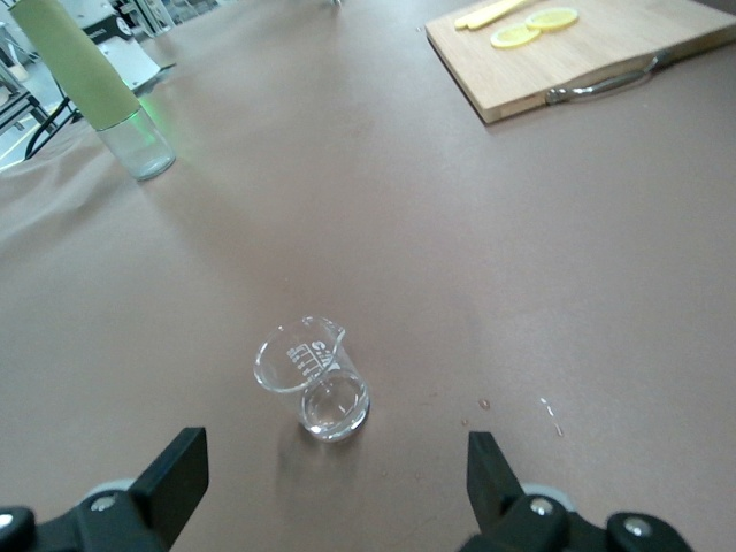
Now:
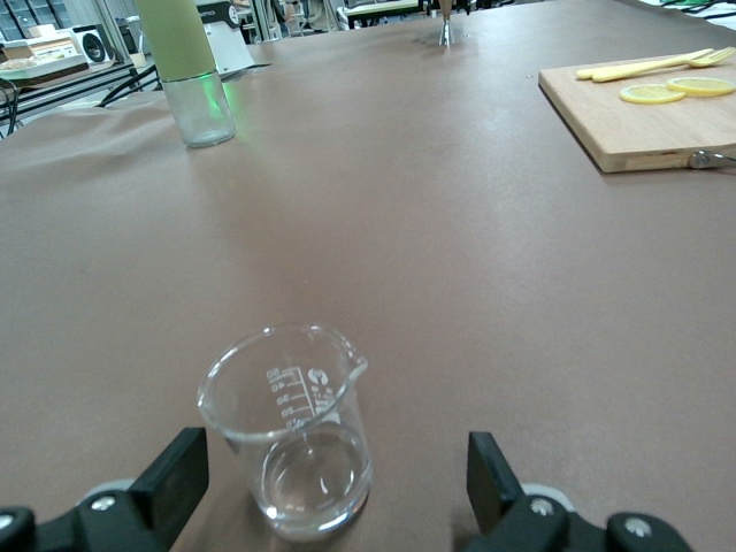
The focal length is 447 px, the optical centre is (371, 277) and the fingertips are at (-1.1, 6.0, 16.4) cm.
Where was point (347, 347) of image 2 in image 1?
[330, 324]
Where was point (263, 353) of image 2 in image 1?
[282, 341]
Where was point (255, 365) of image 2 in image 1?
[280, 349]
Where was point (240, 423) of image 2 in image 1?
[283, 384]
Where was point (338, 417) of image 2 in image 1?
[338, 365]
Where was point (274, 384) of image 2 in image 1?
[293, 358]
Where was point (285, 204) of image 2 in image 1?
[247, 216]
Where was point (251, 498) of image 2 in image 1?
[300, 425]
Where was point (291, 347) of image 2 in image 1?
[297, 333]
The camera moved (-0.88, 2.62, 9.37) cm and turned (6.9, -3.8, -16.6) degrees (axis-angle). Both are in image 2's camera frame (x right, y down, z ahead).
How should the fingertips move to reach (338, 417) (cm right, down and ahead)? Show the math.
In image 1: (338, 365)
Lens distortion: small
With the camera's turn undone = (338, 365) rotated by (-6.9, 3.8, 16.6) degrees = (335, 412)
Shift in y = 412 − 417 = -5 px, too small to triangulate
Depth ≈ 18.8 cm
Right of the camera = (x − centre x) × depth ÷ focal length = (338 − 371) × 18.8 ÷ 447 = -1.4 cm
Down from the camera = (y − centre y) × depth ÷ focal length = (417 − 277) × 18.8 ÷ 447 = 5.9 cm
From the fingertips = (right, down, depth) − fingertips = (-1.4, 5.9, 18.8) − (-1.1, 6.0, 16.4) = (-0.3, -0.1, 2.4) cm
Is that point where the fingertips would close? no
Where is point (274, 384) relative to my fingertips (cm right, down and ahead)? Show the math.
In image 1: (293, 358)
Lens distortion: small, but there's too little parallax to triangulate reliably
Depth ≈ 17.8 cm
Right of the camera = (x − centre x) × depth ÷ focal length = (274 − 371) × 17.8 ÷ 447 = -3.9 cm
Down from the camera = (y − centre y) × depth ÷ focal length = (384 − 277) × 17.8 ÷ 447 = 4.3 cm
From the fingertips = (right, down, depth) − fingertips = (-3.9, 4.3, 17.8) − (-1.1, 6.0, 16.4) = (-2.8, -1.7, 1.4) cm
Is that point where the fingertips would close? no
